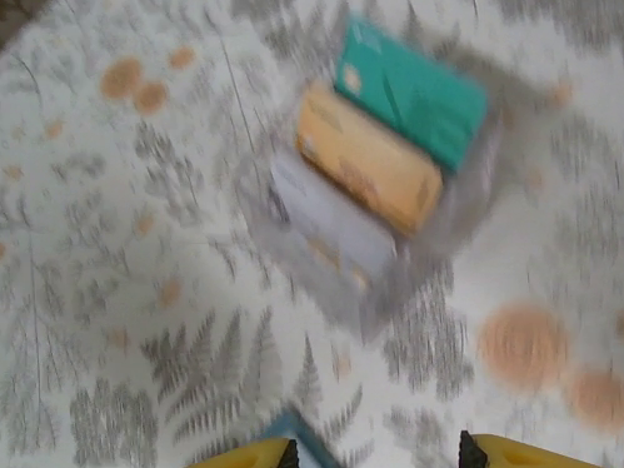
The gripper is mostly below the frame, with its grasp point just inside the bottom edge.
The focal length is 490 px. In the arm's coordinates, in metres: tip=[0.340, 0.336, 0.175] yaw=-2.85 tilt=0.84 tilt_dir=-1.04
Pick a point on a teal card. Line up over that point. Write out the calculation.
Teal card: at (435, 106)
Where the gripper would land: (457, 460)
Gap right in the picture ≈ 0.007 m, ignoring height (the point only appears left of the landing spot because of the viewpoint)
Gap up in the picture ≈ 0.149 m
Picture right, in the arm's axes = (cos(yaw), sin(yaw)) = (cos(-2.85), sin(-2.85)) = (-0.958, -0.287)
Picture up, in the arm's axes = (-sin(yaw), cos(yaw)) = (0.287, -0.958)
Move = gap right × picture right + gap up × picture up = 0.007 × (-0.958, -0.287) + 0.149 × (0.287, -0.958) = (0.036, -0.145) m
Target = tip + move = (0.340, 0.336) + (0.036, -0.145) = (0.376, 0.191) m
Length of the move = √(0.036² + (-0.145)²) = 0.149 m
Lined up to begin with (within 0.02 m)? 0.149 ≥ 0.02, so no
